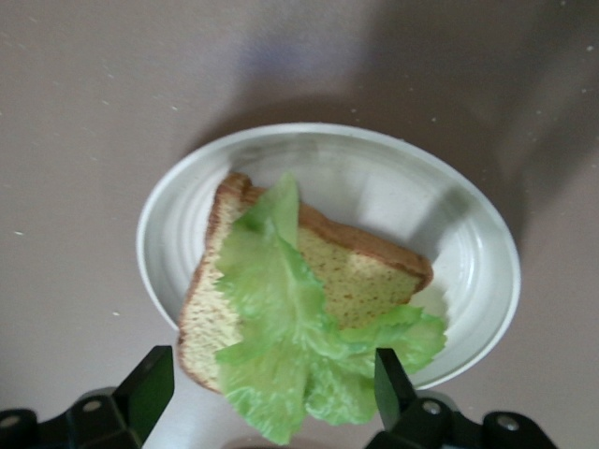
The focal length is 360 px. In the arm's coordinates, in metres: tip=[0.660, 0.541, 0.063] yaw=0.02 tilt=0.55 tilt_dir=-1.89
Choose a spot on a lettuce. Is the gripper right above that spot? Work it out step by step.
Lettuce: pixel (280, 318)
Where the gripper would land: (287, 321)
Offset right in the image: about -0.004 m
Offset up in the image: about 0.000 m
Image right, in the arm's axes = (cos(yaw), sin(yaw)) = (cos(0.02), sin(0.02)) = (1.000, 0.020)
Image up, in the arm's axes = (-sin(yaw), cos(yaw)) = (-0.020, 1.000)
Move = offset right * image right + offset up * image up = -0.004 * (1.000, 0.020) + 0.000 * (-0.020, 1.000) = (-0.004, 0.000) m
New position = tip + move = (0.660, 0.541) + (-0.004, 0.000) = (0.656, 0.541) m
Length of the move = sqrt((-0.004)^2 + 0.000^2) = 0.004 m
Lined up (within 0.02 m)? 0.004 < 0.02, so yes
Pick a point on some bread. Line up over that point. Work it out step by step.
Bread: pixel (364, 276)
Where the gripper would land: (287, 321)
Offset right in the image: about 0.035 m
Offset up in the image: about 0.015 m
Image right, in the arm's axes = (cos(yaw), sin(yaw)) = (cos(0.02), sin(0.02)) = (1.000, 0.020)
Image up, in the arm's axes = (-sin(yaw), cos(yaw)) = (-0.020, 1.000)
Move = offset right * image right + offset up * image up = 0.035 * (1.000, 0.020) + 0.015 * (-0.020, 1.000) = (0.035, 0.016) m
New position = tip + move = (0.660, 0.541) + (0.035, 0.016) = (0.695, 0.557) m
Length of the move = sqrt(0.035^2 + 0.016^2) = 0.038 m
Lined up to begin with (within 0.02 m)? 0.038 >= 0.02, so no
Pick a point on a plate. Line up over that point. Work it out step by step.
Plate: pixel (448, 214)
Where the gripper would land: (287, 321)
Offset right in the image: about 0.071 m
Offset up in the image: about 0.048 m
Image right, in the arm's axes = (cos(yaw), sin(yaw)) = (cos(0.02), sin(0.02)) = (1.000, 0.020)
Image up, in the arm's axes = (-sin(yaw), cos(yaw)) = (-0.020, 1.000)
Move = offset right * image right + offset up * image up = 0.071 * (1.000, 0.020) + 0.048 * (-0.020, 1.000) = (0.070, 0.049) m
New position = tip + move = (0.660, 0.541) + (0.070, 0.049) = (0.730, 0.590) m
Length of the move = sqrt(0.070^2 + 0.049^2) = 0.085 m
Lined up to begin with (within 0.02 m)? 0.085 >= 0.02, so no
